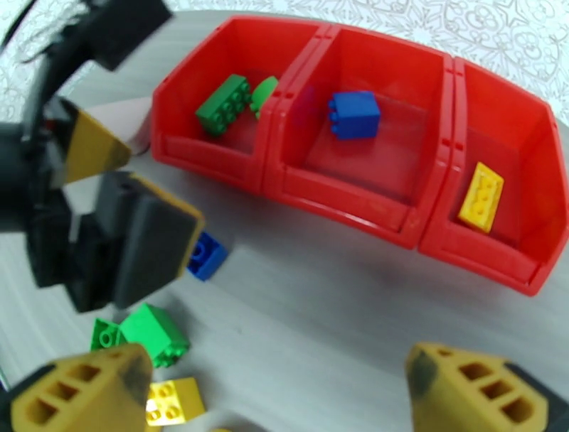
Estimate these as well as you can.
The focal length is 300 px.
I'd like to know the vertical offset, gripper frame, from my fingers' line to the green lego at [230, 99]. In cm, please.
6.2 cm up in the wrist view.

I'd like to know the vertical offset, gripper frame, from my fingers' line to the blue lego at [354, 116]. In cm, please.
5.2 cm up in the wrist view.

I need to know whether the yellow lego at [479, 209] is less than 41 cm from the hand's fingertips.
yes

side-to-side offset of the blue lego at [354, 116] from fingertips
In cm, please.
Should be 6.0 cm right.

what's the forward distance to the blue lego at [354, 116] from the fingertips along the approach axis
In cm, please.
19.6 cm.

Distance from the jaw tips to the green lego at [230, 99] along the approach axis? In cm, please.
About 24.3 cm.

